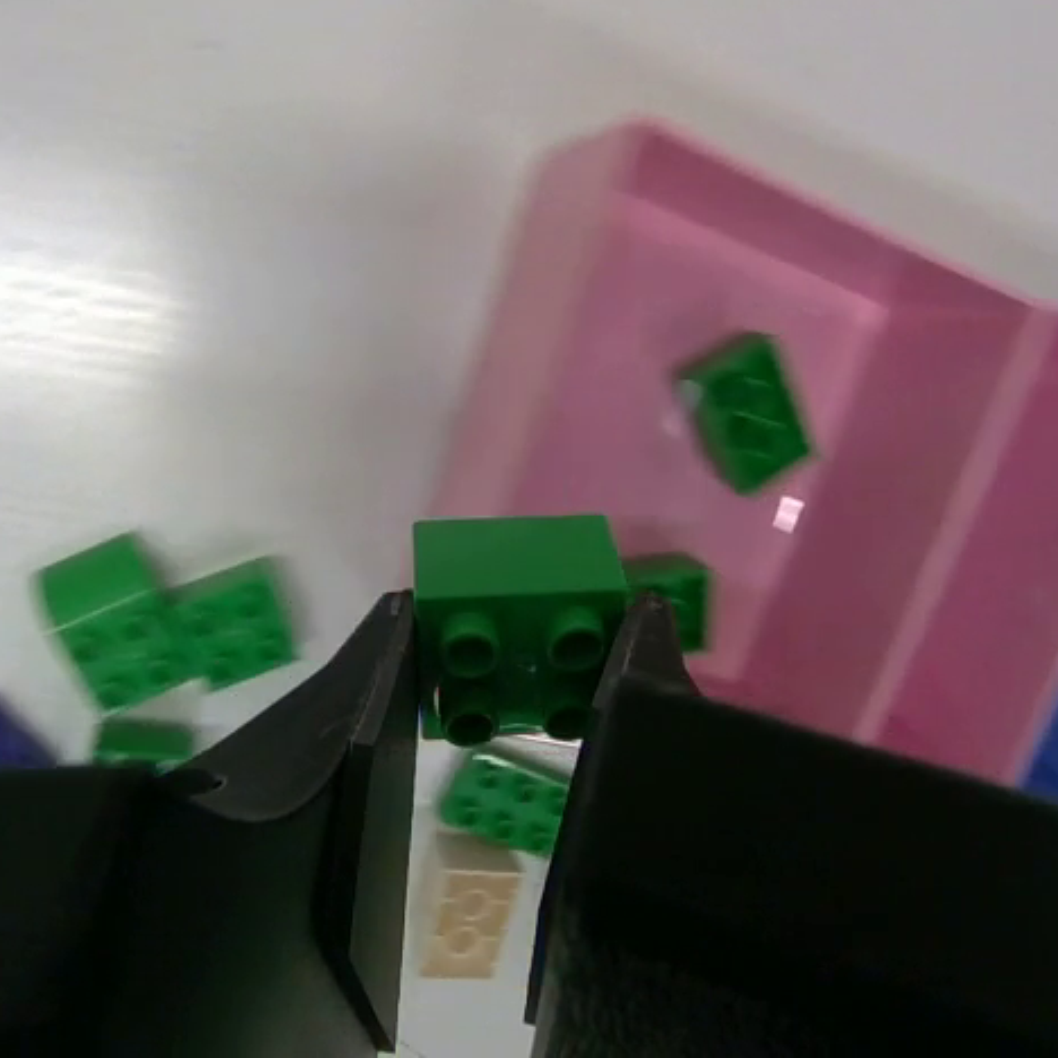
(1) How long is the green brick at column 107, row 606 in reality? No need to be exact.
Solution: The real-world length of the green brick at column 107, row 606 comes to approximately 5 centimetres.
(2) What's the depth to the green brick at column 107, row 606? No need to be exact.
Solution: The green brick at column 107, row 606 has a depth from the camera of 26 centimetres.
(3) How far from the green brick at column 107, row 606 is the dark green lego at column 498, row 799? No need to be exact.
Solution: The dark green lego at column 498, row 799 and the green brick at column 107, row 606 sit about 16 centimetres from each other.
